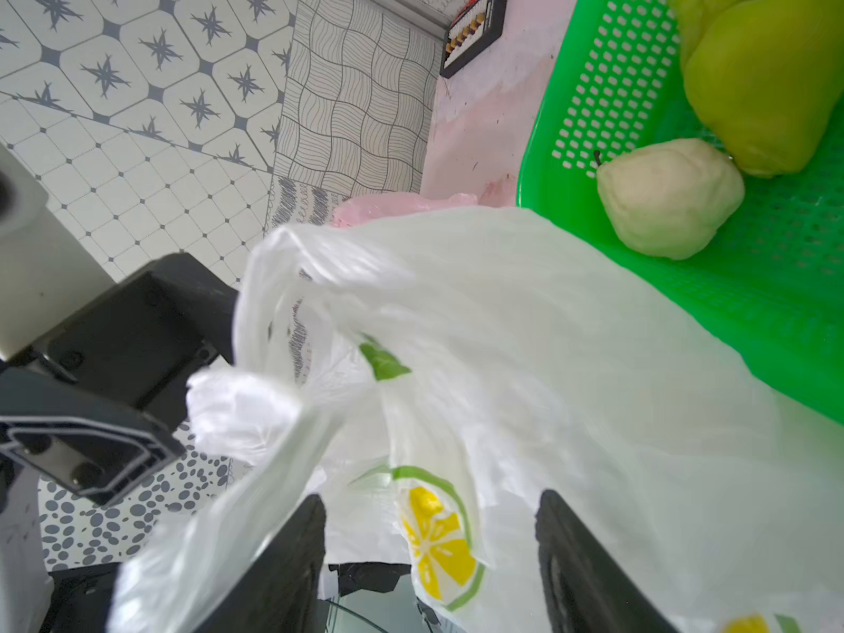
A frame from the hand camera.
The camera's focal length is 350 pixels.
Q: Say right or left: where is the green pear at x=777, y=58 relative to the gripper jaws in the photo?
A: right
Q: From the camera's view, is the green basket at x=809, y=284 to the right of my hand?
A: yes
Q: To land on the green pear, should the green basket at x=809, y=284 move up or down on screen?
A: up
